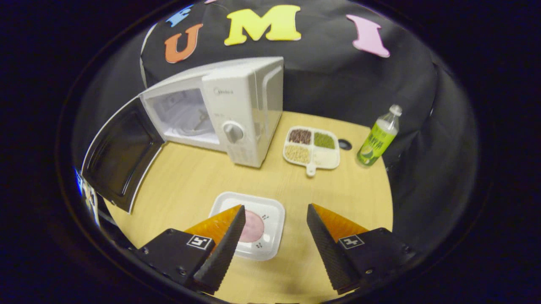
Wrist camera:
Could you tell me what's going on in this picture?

A two-fingered gripper reaches over a light wooden table holding a white microwave with its door open, a white container with something pink in it, a divided dish of small grains or beans, and a green-labelled bottle, with colourful letters on the dark backdrop behind.

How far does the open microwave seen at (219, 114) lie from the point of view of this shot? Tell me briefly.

Somewhere near 20.7 cm.

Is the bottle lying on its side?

No, the bottle is standing upright.

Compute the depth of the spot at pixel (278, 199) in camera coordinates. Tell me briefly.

The spot at pixel (278, 199) sits about 27.6 cm away.

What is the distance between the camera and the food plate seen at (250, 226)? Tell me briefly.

It's 21.9 cm away.

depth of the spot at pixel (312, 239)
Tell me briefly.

About 20.8 cm.

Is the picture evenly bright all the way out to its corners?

No, the corners fade to black around a rounded fisheye view.

